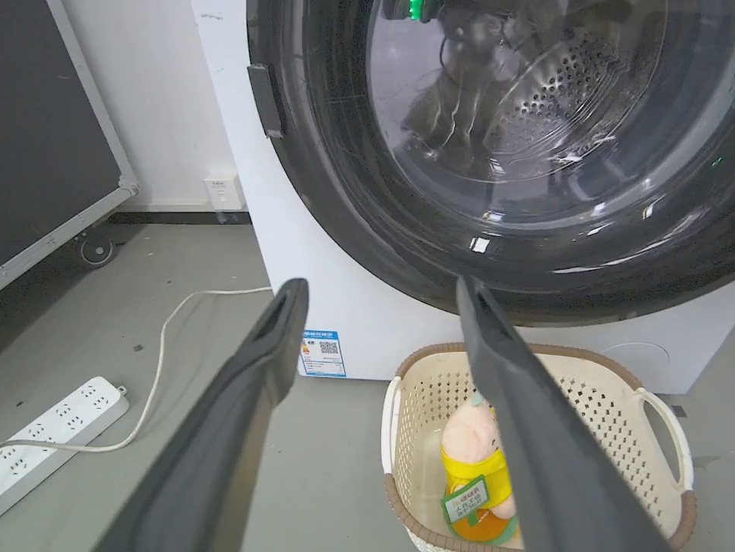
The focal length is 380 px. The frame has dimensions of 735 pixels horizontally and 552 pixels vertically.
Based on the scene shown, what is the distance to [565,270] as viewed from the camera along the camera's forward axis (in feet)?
1.22

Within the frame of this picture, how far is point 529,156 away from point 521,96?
6.3cm

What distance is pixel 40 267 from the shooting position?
1.09m

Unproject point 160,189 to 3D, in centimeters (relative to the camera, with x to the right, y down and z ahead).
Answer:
(-61.8, -25.6, 113.5)

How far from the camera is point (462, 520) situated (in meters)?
0.39

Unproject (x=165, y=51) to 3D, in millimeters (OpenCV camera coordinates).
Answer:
(-479, -530, 880)

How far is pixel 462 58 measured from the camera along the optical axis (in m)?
0.35

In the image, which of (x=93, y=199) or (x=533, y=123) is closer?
(x=533, y=123)

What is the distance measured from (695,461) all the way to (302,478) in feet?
1.82

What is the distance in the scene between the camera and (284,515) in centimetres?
50.0

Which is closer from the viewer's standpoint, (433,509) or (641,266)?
(641,266)

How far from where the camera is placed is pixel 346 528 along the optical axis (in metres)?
0.48

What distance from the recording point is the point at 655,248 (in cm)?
34.0

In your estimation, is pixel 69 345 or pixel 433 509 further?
pixel 69 345

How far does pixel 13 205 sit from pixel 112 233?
0.43 metres

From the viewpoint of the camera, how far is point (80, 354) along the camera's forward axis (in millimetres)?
793

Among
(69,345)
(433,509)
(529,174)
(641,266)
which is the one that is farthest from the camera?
(69,345)

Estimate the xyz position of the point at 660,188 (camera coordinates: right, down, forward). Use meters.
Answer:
(0.283, -0.084, 0.336)

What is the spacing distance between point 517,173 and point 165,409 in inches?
26.28

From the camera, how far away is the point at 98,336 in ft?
2.73

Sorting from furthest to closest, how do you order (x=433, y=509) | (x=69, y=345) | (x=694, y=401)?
(x=69, y=345)
(x=694, y=401)
(x=433, y=509)

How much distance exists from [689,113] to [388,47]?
0.29 meters

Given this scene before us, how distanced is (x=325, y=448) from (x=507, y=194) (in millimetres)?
442
